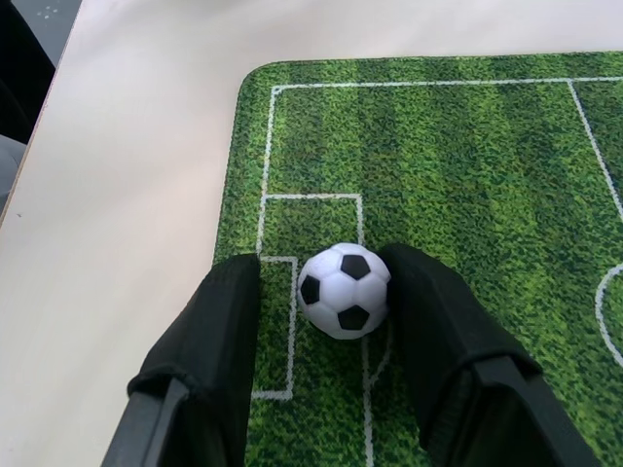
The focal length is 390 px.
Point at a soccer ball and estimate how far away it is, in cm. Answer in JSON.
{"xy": [345, 291], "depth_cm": 8.2}
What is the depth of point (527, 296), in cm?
10.2
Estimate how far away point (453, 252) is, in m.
0.110
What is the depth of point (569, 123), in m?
0.129
